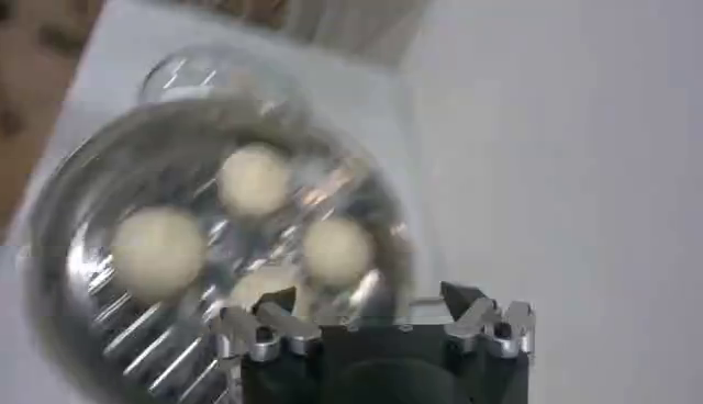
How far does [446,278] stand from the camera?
1.983ft

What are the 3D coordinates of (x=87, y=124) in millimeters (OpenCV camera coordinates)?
(-400, -124, 530)

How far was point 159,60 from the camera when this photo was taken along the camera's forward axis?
0.642 metres

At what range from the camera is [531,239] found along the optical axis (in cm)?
45.1

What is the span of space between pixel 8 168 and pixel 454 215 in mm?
1386

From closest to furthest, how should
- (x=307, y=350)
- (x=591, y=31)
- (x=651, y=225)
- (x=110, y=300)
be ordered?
(x=307, y=350), (x=110, y=300), (x=651, y=225), (x=591, y=31)

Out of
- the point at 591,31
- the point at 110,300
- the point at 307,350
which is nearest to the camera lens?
the point at 307,350

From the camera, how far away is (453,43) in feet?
2.174

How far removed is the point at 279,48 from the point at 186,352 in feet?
2.193

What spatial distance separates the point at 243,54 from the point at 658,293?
0.751 m

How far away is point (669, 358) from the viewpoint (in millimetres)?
300

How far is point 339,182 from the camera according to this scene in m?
0.406

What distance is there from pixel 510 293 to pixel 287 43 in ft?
2.219

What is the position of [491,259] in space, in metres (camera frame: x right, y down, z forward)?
(0.197, 0.075, 0.513)

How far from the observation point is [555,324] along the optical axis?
0.406 m

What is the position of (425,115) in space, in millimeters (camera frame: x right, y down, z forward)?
(145, -186, 728)

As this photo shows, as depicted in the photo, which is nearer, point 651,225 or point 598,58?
point 651,225

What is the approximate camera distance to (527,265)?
1.481ft

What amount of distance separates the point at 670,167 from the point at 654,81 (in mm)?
87

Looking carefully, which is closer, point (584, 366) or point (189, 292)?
point (189, 292)

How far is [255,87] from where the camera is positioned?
0.686m

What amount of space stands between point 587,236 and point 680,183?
96 millimetres

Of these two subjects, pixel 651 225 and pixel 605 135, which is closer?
pixel 651 225
